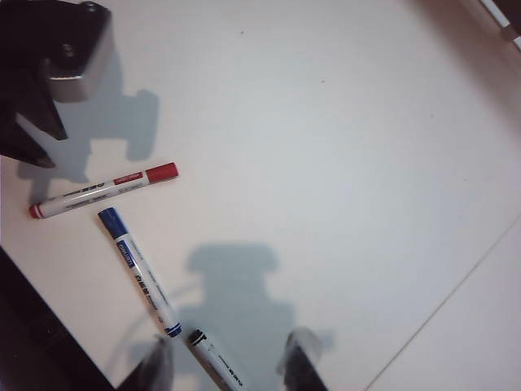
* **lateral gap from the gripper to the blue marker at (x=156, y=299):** left 10.2 cm
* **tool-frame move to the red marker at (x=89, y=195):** left 17.1 cm; down 11.3 cm; forward 25.0 cm
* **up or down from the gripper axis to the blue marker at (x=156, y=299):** down
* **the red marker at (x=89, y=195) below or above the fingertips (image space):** above
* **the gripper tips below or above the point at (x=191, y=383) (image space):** above
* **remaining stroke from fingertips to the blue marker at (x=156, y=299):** 19.4 cm
